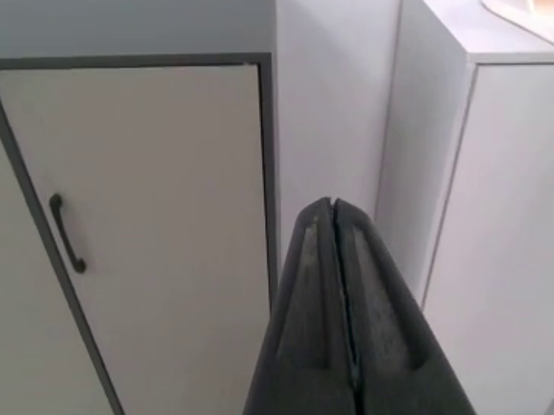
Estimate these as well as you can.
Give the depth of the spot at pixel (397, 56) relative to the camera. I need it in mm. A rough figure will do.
677 mm
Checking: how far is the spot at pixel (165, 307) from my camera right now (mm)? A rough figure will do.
601 mm
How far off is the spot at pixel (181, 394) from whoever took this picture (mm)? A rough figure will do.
710 mm
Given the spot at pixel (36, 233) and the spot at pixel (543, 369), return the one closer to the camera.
the spot at pixel (36, 233)
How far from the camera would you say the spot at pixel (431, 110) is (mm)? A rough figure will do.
531 mm
